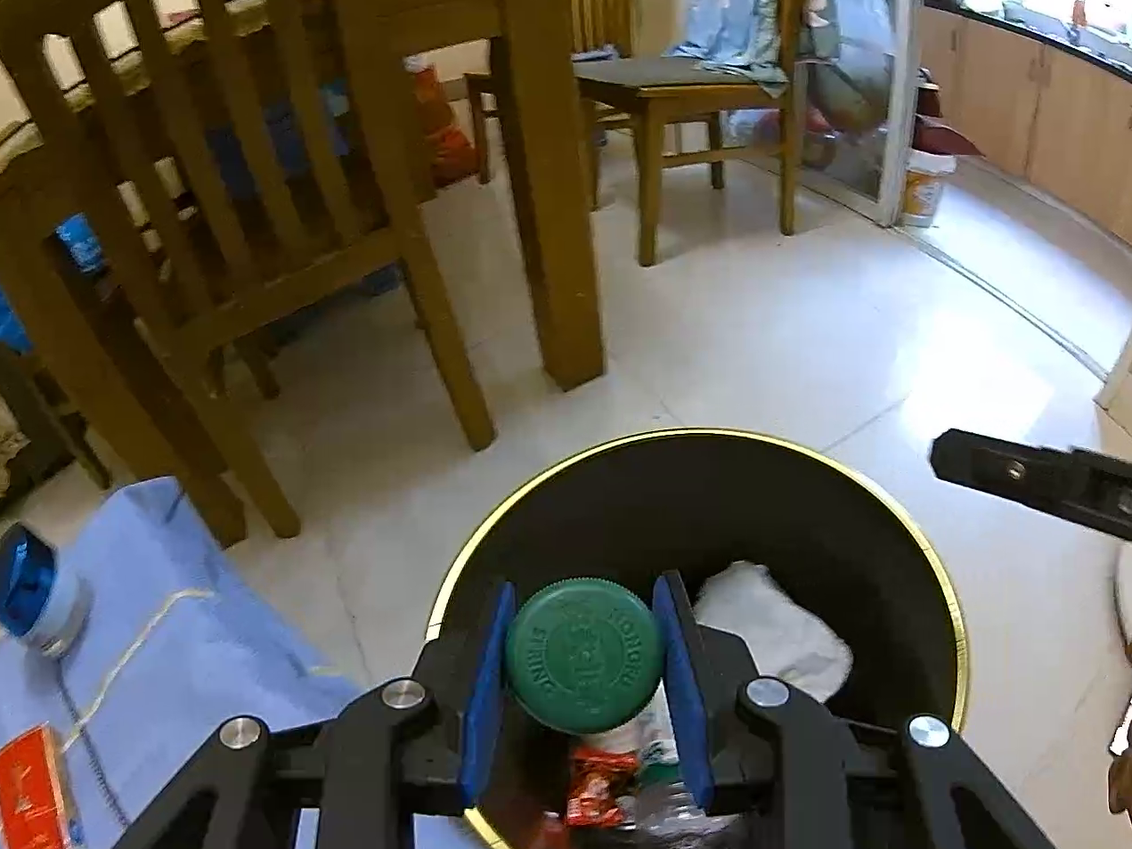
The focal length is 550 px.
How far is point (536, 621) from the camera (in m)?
0.096
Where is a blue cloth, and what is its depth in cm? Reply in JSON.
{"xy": [177, 651], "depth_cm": 19.2}
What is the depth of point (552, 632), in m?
0.095
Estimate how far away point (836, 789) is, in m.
0.052
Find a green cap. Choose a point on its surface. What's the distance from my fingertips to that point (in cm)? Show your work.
Where the fingertips would meet: pixel (579, 600), depth ≈ 13.1 cm
Green cap: pixel (583, 643), depth ≈ 9.4 cm
Ahead = object depth − fingertip depth = 9.4 − 13.1 = -3.7 cm
Right of the fingertips ≈ 0.1 cm
Down from the fingertips ≈ -0.1 cm
Distance = √(ahead² + right² + down²) = √((-3.7)² + 0.1² + (-0.1)²) = 3.7 cm
